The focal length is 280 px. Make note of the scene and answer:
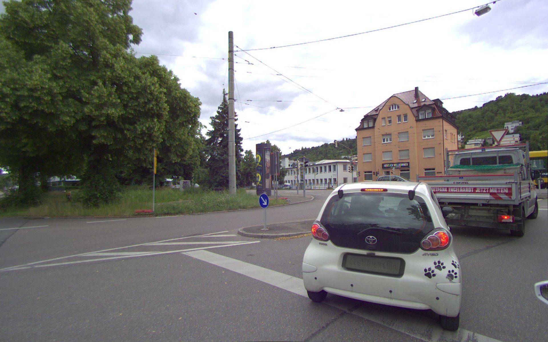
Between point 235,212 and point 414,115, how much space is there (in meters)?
47.0

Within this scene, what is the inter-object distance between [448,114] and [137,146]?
56.8m

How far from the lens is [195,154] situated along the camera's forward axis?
133 ft

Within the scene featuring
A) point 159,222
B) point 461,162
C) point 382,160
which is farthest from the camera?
point 382,160

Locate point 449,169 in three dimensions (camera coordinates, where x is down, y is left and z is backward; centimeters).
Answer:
(-12, -543, -881)

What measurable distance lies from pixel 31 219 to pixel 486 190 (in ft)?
55.9

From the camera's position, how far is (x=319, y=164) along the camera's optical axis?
78.1 meters

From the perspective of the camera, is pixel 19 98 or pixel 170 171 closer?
pixel 19 98

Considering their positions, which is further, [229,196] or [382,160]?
[382,160]

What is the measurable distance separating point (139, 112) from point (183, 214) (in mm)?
7458

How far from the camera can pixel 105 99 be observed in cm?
1412

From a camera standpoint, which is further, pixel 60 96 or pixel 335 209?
pixel 60 96

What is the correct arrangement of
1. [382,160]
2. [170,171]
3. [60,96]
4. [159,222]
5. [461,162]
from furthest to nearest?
[382,160] > [170,171] > [60,96] > [159,222] > [461,162]

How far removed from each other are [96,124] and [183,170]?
76.1 ft

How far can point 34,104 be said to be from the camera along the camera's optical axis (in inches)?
504

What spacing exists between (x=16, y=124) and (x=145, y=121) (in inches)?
267

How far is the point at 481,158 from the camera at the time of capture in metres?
8.78

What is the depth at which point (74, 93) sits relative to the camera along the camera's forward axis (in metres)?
14.9

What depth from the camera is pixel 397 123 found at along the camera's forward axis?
5198cm

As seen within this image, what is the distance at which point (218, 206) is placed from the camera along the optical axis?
642 inches

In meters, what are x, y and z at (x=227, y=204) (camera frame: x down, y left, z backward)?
(1.79, 2.92, -16.76)

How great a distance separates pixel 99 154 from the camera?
17.1 m

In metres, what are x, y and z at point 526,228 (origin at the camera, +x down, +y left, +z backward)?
(1.46, -6.85, -7.68)
